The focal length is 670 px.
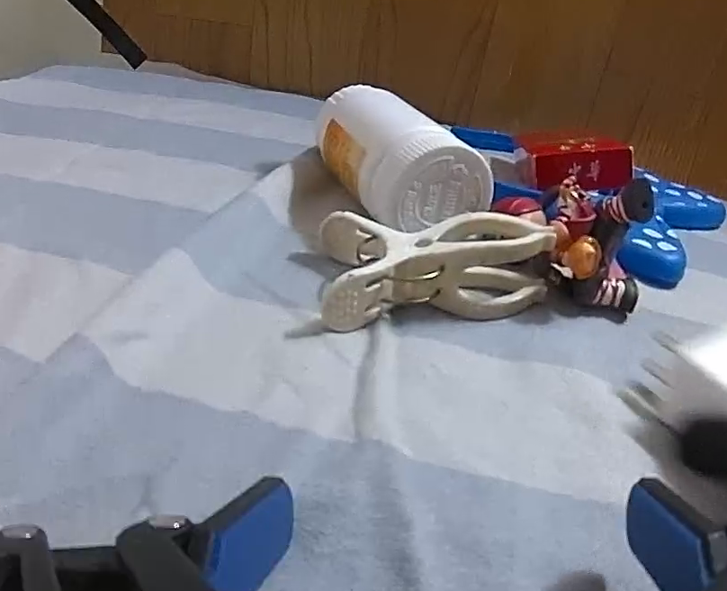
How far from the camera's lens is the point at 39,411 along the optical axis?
17.0 centimetres

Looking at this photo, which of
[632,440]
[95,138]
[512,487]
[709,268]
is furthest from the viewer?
[95,138]

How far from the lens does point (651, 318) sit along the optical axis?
0.862ft

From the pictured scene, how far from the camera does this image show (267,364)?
8.30 inches

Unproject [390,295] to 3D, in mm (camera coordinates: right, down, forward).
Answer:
(10, 0, 238)

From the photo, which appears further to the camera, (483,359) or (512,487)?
(483,359)

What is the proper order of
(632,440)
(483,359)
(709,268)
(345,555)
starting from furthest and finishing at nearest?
(709,268)
(483,359)
(632,440)
(345,555)

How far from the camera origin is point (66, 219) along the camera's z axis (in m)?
0.283

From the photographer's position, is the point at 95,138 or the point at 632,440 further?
the point at 95,138

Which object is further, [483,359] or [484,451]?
[483,359]

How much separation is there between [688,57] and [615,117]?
0.073 m

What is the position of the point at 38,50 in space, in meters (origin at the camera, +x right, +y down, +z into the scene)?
(-0.300, -0.221, 0.531)

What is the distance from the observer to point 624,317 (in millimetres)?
262

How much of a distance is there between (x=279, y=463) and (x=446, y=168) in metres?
0.146

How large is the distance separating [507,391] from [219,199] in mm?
171

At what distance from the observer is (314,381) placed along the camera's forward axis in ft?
0.675

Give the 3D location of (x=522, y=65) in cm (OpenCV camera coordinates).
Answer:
(11.0, -16.7, 45.5)

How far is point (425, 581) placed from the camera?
0.146 meters

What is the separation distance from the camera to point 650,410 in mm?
208

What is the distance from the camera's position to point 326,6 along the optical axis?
46.3cm

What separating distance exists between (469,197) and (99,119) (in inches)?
10.25

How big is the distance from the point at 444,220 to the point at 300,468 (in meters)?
0.140
